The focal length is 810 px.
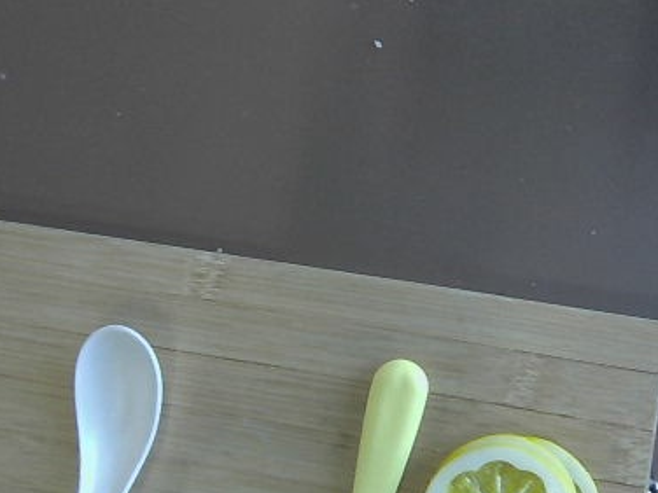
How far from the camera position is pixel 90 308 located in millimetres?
346

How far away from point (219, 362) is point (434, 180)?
11.6 centimetres

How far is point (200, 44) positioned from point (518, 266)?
0.17m

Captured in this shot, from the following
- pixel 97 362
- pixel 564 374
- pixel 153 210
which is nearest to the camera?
pixel 564 374

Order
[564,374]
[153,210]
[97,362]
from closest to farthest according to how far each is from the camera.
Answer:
[564,374] → [97,362] → [153,210]

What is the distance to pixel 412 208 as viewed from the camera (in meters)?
0.34

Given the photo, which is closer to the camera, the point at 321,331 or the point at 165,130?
the point at 321,331

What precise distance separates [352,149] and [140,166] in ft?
0.30

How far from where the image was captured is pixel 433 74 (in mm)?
342

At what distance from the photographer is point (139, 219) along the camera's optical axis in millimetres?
361

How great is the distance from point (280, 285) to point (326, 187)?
47 millimetres

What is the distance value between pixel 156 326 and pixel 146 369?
20 mm

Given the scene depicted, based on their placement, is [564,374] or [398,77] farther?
[398,77]

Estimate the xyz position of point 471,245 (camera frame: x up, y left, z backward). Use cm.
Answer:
(0.0, -5.9, -33.4)

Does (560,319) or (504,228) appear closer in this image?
(560,319)

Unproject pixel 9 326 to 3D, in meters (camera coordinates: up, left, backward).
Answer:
(-0.034, 0.132, -0.351)

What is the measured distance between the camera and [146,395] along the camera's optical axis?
0.33m

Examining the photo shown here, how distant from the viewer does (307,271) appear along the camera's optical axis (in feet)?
1.08

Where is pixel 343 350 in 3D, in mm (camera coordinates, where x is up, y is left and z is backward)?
(-42, -6, -325)

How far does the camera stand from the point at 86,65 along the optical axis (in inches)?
14.60

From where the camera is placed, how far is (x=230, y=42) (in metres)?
0.36

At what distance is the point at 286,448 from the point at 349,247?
0.285ft

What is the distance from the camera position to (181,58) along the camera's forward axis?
36.3 cm
